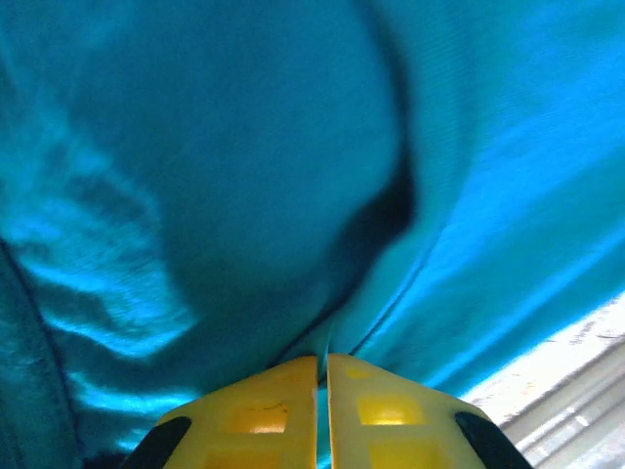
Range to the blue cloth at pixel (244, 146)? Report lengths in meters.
roughly 0.07 meters
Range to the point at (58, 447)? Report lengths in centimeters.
roughly 9 centimeters
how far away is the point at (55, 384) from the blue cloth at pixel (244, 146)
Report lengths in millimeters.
roughly 65 millimeters
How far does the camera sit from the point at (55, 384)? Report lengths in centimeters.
roughly 8 centimeters
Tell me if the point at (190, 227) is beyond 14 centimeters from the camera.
no
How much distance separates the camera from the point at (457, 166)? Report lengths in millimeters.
roughly 84 millimeters
